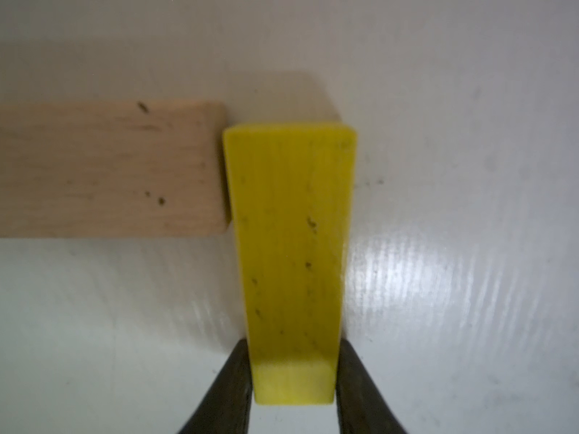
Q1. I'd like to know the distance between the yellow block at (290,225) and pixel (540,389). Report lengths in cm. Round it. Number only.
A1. 13

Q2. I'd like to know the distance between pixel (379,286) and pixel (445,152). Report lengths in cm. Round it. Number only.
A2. 4

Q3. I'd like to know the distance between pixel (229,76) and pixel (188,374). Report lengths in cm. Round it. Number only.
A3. 11

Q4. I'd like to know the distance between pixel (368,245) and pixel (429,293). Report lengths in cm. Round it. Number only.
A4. 3

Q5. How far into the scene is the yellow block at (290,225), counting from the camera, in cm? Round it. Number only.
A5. 6

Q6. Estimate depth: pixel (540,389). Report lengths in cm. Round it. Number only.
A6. 10

